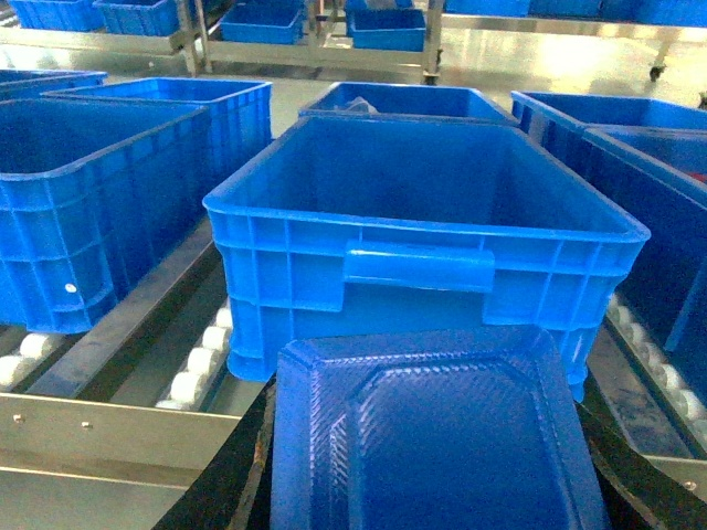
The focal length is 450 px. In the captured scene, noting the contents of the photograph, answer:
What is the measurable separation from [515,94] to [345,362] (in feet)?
3.62

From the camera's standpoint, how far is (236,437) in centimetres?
7.0

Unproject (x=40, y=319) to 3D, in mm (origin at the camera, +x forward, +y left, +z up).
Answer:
(430, 312, -42)

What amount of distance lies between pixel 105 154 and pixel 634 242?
464mm

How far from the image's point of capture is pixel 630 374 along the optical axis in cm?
42.9

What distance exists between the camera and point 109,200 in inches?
17.67

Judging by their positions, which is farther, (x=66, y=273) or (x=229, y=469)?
(x=66, y=273)

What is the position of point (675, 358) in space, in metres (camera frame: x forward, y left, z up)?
(0.436, -0.307, -0.081)

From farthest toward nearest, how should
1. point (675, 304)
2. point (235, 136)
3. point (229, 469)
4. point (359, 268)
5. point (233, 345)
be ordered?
point (235, 136) > point (675, 304) > point (233, 345) > point (359, 268) > point (229, 469)

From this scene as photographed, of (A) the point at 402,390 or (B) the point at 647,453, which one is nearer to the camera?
(A) the point at 402,390

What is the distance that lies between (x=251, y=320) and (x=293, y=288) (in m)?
0.05

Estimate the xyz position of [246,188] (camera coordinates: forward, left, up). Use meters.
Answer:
(0.381, 0.099, 0.075)

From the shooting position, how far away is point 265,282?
0.34 meters

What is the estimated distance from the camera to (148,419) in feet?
1.11

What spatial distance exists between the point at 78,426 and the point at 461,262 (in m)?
0.32

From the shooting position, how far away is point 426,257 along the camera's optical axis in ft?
0.98

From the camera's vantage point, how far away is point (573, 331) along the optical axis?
0.34m

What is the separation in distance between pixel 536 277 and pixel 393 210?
43.0 cm

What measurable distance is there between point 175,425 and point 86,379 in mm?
88

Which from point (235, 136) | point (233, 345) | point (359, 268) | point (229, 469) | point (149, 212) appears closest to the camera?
point (229, 469)

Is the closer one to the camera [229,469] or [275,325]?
[229,469]

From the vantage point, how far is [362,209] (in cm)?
72.8

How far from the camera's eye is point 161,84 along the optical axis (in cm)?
110.6
